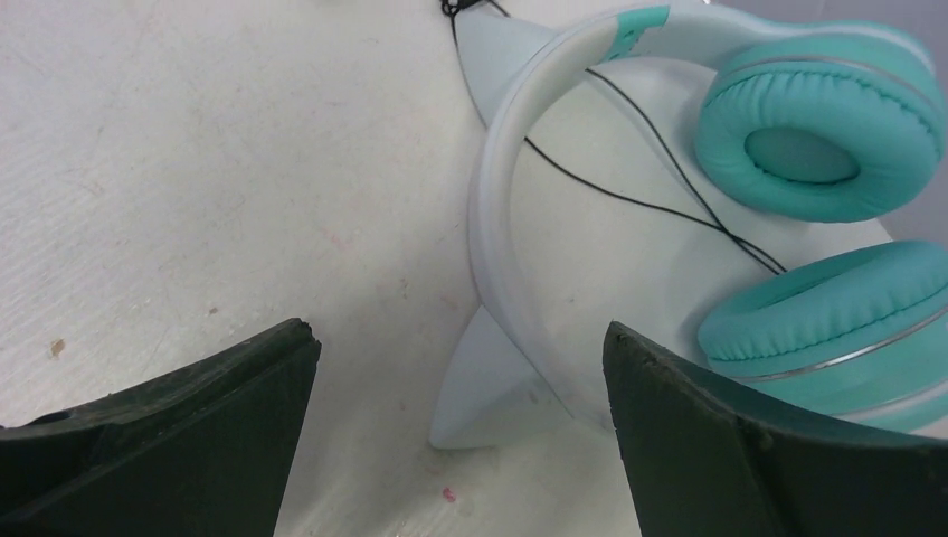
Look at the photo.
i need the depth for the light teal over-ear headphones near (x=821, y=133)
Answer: ~6.8 inches
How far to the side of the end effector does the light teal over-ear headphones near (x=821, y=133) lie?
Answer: Right by 5.1 inches
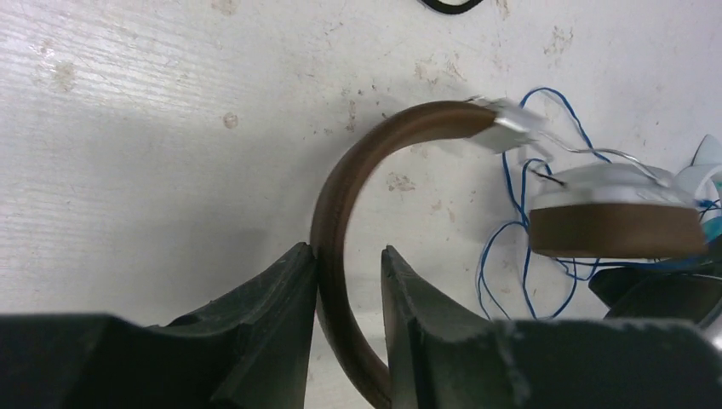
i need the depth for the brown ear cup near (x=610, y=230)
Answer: ~7.1 inches
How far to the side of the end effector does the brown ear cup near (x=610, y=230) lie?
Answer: Right by 5.0 inches
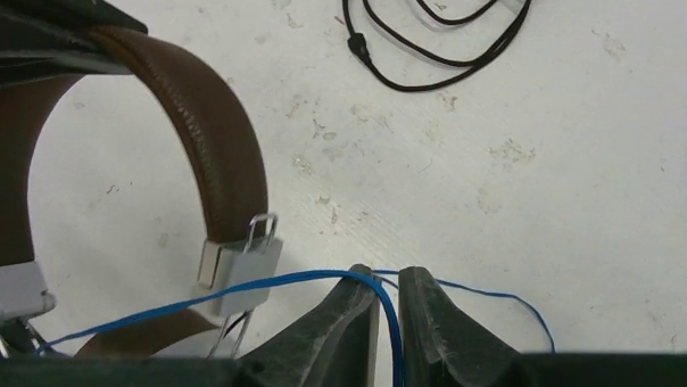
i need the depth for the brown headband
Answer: ~8.2 inches
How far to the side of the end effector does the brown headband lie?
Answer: Left by 6.4 inches
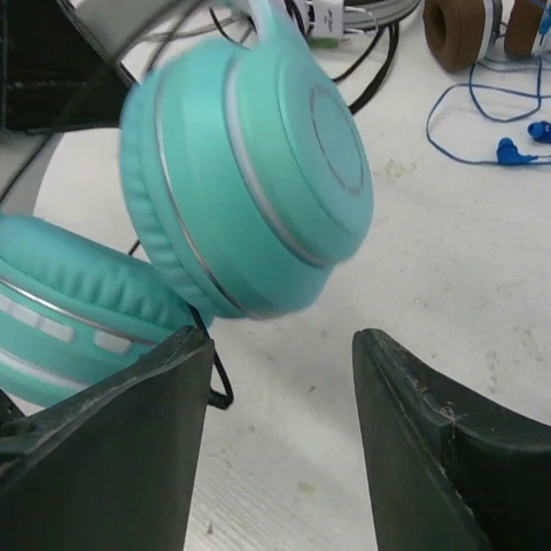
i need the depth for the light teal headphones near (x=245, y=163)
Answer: ~5.2 inches
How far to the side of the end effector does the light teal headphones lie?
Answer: Left by 0.4 inches
